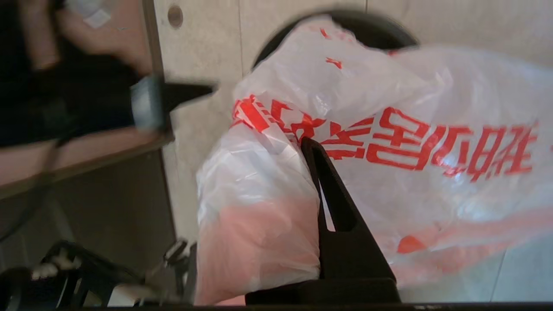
camera distance difference the spot at pixel <170, 229> vs the spot at pixel <402, 29>: 585 mm.
camera distance difference the spot at pixel <123, 17> vs the spot at pixel <478, 296>: 131 mm.
range to the spot at pixel <229, 26>: 682 mm.
distance camera to the spot at pixel <181, 57>: 778 mm.
depth at the spot at pixel <122, 12>: 720 mm.
